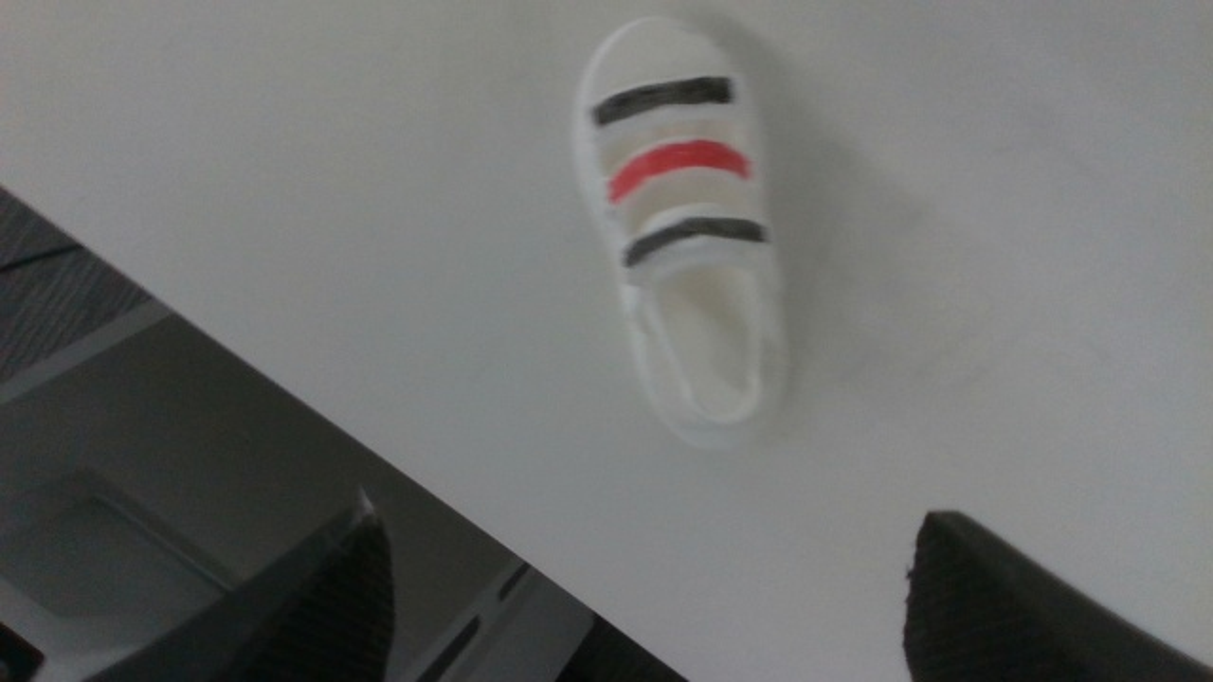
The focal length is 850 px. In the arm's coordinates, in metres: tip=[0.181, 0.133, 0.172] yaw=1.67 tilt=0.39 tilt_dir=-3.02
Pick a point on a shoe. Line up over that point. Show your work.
Shoe: at (687, 228)
Spot straight below the gripper: (630, 460)
Offset right in the image ≈ 0.016 m
Offset up in the image ≈ 0.069 m
Image right, in the arm's axes = (cos(yaw), sin(yaw)) = (cos(1.67), sin(1.67)) = (-0.099, 0.995)
Image up, in the arm's axes = (-sin(yaw), cos(yaw)) = (-0.995, -0.099)
Move = offset right × image right + offset up × image up = 0.016 × (-0.099, 0.995) + 0.069 × (-0.995, -0.099) = (-0.070, 0.009) m
Goal = tip + move = (0.181, 0.133) + (-0.070, 0.009) = (0.111, 0.142) m
Distance to move = √((-0.070)² + 0.009²) = 0.071 m
Already lined up (within 0.02 m)? 0.071 ≥ 0.02, so no
